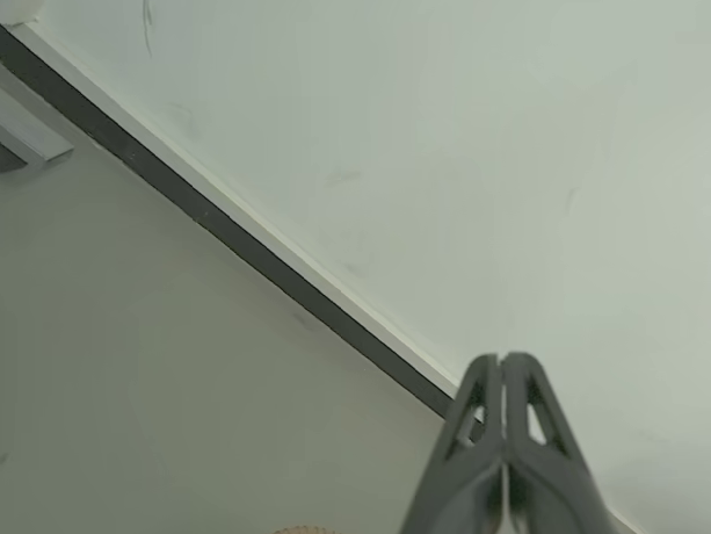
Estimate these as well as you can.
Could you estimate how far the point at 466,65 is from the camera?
613 millimetres
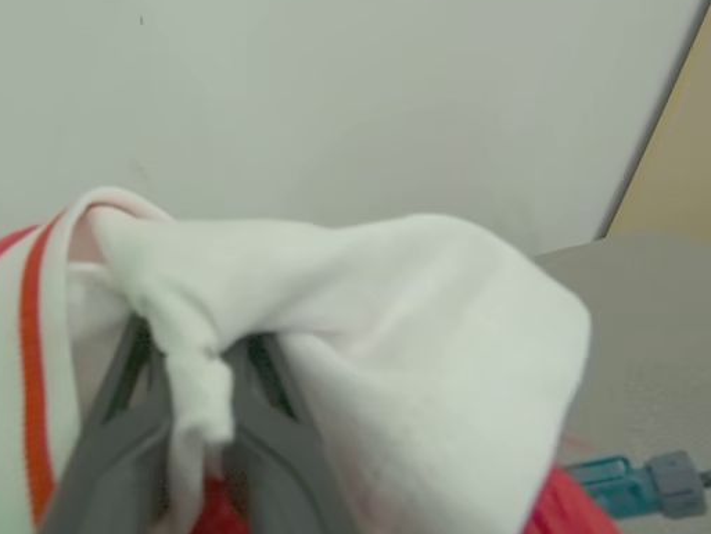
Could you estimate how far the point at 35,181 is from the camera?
648 millimetres
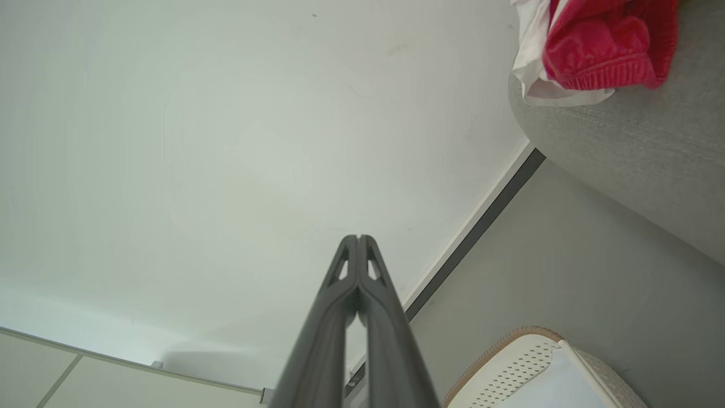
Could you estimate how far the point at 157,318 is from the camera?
880 millimetres
